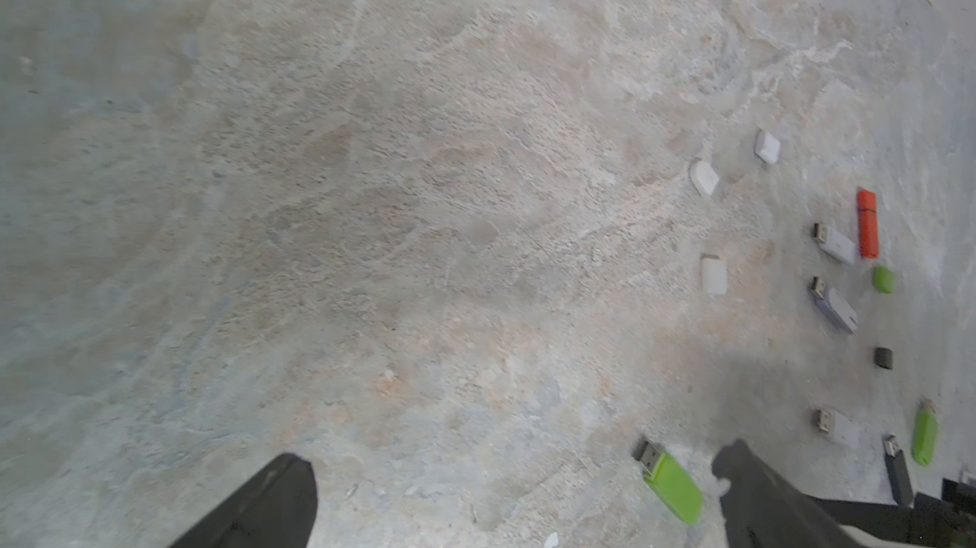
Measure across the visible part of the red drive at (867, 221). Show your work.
Physical size ≈ 5.4 cm
Endpoints: (866, 190), (870, 258)
Apparent size = √((870 - 866)² + (258 - 190)²) = 68 px
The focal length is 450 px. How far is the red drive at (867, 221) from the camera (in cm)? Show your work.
Depth = focal length · physical size / apparent size = 450 · 5.4 / 68 = 35.7 cm
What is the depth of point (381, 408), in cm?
17.6
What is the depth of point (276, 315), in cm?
16.2
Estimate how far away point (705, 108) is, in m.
0.295
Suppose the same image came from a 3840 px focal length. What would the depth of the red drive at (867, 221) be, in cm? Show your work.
Depth = focal length · physical size / apparent size = 3840 · 5.4 / 68 = 304.9 cm
